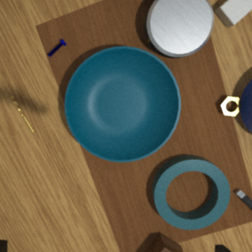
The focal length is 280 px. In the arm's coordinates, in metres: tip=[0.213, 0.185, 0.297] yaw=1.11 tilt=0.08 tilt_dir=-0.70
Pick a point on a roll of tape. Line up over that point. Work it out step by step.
Roll of tape: at (201, 213)
Spot straight below the gripper: (111, 133)
Error right in the picture: about 0.138 m
Error up in the picture: about -0.120 m
Picture right, in the arm's axes = (cos(yaw), sin(yaw)) = (cos(1.11), sin(1.11)) = (0.445, 0.896)
Picture up, in the arm's axes = (-sin(yaw), cos(yaw)) = (-0.896, 0.445)
Move = error right * picture right + error up * picture up = 0.138 * (0.445, 0.896) + (-0.120) * (-0.896, 0.445) = (0.169, 0.070) m
Target = tip + move = (0.213, 0.185) + (0.169, 0.070) = (0.382, 0.255) m
Distance to move = sqrt(0.169^2 + 0.070^2) = 0.183 m
Lined up to begin with (within 0.02 m)? 0.183 >= 0.02, so no
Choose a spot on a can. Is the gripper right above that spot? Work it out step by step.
Can: at (179, 22)
Spot straight below the gripper: (111, 133)
Error right in the picture: about 0.082 m
Error up in the picture: about 0.149 m
Picture right, in the arm's axes = (cos(yaw), sin(yaw)) = (cos(1.11), sin(1.11)) = (0.445, 0.896)
Picture up, in the arm's axes = (-sin(yaw), cos(yaw)) = (-0.896, 0.445)
Move = error right * picture right + error up * picture up = 0.082 * (0.445, 0.896) + 0.149 * (-0.896, 0.445) = (-0.097, 0.140) m
Target = tip + move = (0.213, 0.185) + (-0.097, 0.140) = (0.116, 0.325) m
Distance to move = sqrt((-0.097)^2 + 0.140^2) = 0.170 m
Lined up (within 0.02 m)? 0.170 >= 0.02, so no
